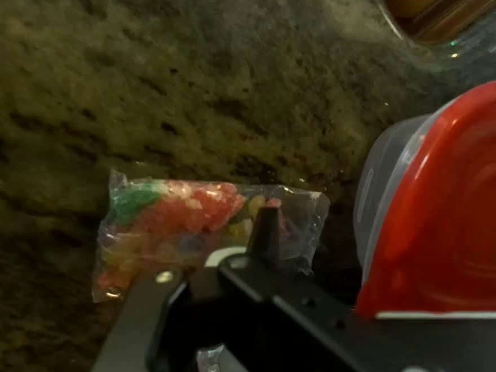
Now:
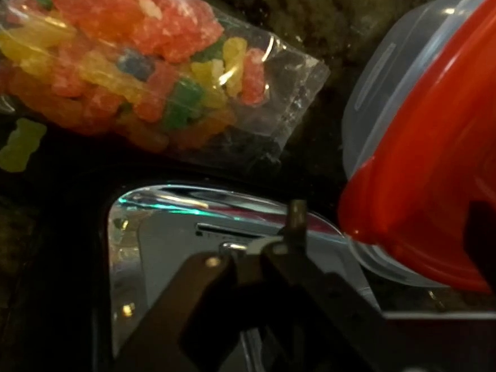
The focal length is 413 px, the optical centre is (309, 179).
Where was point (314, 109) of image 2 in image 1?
[330, 222]
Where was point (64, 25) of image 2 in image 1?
[141, 234]
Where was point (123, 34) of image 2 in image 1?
[179, 226]
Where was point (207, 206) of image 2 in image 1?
hidden
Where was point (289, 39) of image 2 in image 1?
[294, 183]
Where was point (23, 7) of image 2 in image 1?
[115, 233]
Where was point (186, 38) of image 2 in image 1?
[221, 213]
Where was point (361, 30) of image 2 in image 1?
[347, 157]
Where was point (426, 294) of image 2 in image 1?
hidden
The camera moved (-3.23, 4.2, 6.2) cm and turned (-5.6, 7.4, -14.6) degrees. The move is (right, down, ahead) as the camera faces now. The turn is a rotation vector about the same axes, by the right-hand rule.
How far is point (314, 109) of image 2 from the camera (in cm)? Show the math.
Match in image 1: (330, 222)
Lens distortion: small
With the camera's turn undone = (330, 222) rotated by (5.6, -7.4, 14.6) degrees = (271, 179)
Disparity in y = 179 - 109 = 70 px
Pixels from centre = 179 - 179 = 0 px
Depth = (focal length * move down - pixels from centre * move ahead) / disparity = (413 * 4.2 - 0 * 6.2) / 70 = (1734.6 - 0) / 70 = 1734.6 / 70 = 24.8 cm
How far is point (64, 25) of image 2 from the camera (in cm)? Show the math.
Match in image 1: (141, 234)
Lens distortion: small
With the camera's turn undone = (141, 234) rotated by (5.6, -7.4, 14.6) degrees = (72, 142)
Disparity in y = 142 - 25 = 117 px
Pixels from centre = 142 - 179 = -37 px
Depth = (focal length * move down - pixels from centre * move ahead) / disparity = (413 * 4.2 - (-37) * 6.2) / 117 = (1734.6 - (-229.4)) / 117 = 1964 / 117 = 16.8 cm
